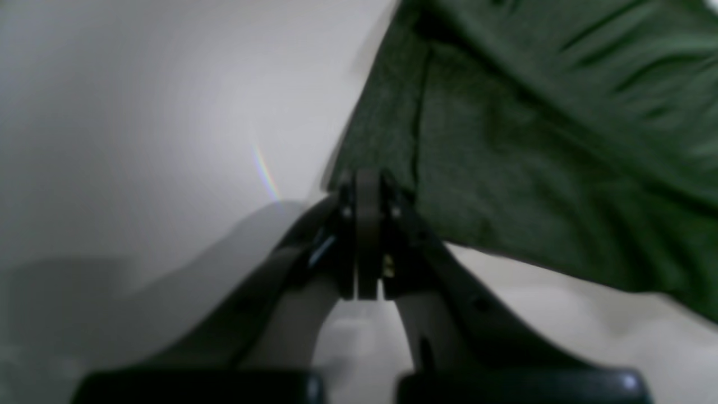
Q1. Distance of the spot at pixel (687,195) relative to the spot at pixel (518,306), in cm?
A1. 17.2 cm.

Q2. Please verify whether the lens is less than 10 cm from the spot at pixel (518,306).
A2. No.

Q3. Distance of the spot at pixel (162,227) from the lens, in cm?
A3. 13.9 cm.

Q4. I want to know how far the spot at pixel (538,303) is from the spot at pixel (348,377). [cm]
A4. 12.1 cm.

Q5. Let me check the distance from the spot at pixel (67,305) to the spot at pixel (107,329). [cm]
A5. 1.9 cm.

Q6. Camera-to-spot at pixel (348,377) range, in cm?
A6. 15.2 cm.

Q7. Which is the closer of the two, the spot at pixel (107,329) or the spot at pixel (538,303)?
A7. The spot at pixel (107,329).

